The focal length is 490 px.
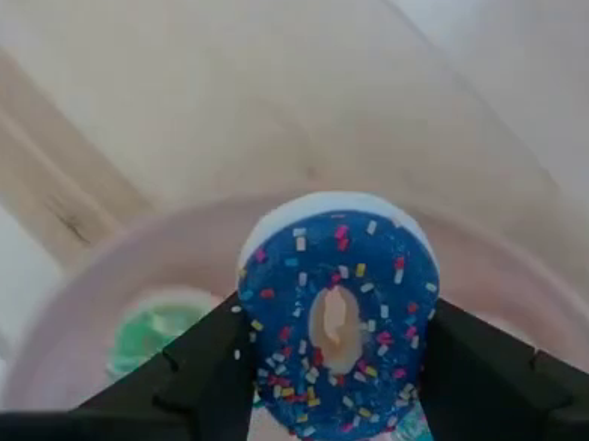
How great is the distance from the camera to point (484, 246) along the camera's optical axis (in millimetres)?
146

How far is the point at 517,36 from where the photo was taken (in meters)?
0.139

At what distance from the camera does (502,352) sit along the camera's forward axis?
0.075m

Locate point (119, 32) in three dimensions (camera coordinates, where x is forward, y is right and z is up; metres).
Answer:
(0.151, -0.055, 0.059)

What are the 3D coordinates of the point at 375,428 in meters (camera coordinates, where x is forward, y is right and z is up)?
(0.092, 0.015, -0.039)

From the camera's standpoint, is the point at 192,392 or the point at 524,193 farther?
the point at 524,193

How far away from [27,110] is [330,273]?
0.128m

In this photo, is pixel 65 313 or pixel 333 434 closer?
pixel 333 434

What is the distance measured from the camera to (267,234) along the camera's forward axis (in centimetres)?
9.3

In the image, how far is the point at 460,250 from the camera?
143mm

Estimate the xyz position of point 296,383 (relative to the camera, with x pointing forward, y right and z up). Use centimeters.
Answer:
(8.9, 0.0, -3.0)

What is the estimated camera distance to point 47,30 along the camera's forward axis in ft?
0.506

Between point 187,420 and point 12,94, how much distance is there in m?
0.147

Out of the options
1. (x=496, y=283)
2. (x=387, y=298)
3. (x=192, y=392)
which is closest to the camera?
(x=192, y=392)

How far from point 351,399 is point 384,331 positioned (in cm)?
1.4

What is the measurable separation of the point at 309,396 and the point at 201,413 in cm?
3.4

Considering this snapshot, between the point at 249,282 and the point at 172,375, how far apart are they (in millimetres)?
27

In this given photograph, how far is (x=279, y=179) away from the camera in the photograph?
6.04 inches

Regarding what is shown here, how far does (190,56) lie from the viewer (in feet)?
0.493

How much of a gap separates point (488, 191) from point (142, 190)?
10.9 cm

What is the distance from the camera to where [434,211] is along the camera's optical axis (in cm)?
14.9

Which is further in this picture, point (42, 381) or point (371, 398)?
point (42, 381)

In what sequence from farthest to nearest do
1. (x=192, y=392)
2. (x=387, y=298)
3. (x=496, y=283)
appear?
(x=496, y=283) > (x=387, y=298) > (x=192, y=392)
